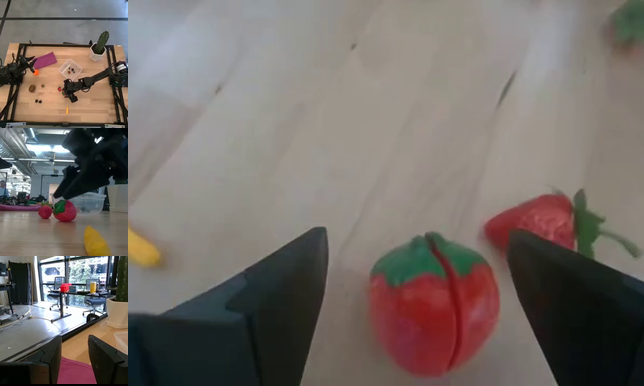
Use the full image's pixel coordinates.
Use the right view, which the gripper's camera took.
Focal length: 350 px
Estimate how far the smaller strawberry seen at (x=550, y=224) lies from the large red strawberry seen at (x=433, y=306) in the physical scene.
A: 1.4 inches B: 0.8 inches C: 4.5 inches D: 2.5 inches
D
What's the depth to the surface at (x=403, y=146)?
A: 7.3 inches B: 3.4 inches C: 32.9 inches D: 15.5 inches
A
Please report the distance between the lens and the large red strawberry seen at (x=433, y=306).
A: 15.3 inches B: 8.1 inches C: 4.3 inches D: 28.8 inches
C
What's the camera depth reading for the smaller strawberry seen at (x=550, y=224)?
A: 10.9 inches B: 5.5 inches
B
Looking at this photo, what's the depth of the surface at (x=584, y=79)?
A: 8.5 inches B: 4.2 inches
A
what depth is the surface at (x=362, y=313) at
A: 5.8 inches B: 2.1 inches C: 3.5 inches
A
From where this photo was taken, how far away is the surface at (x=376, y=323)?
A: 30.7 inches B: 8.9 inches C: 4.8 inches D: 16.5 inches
C
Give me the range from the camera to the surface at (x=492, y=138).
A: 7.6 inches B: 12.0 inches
A
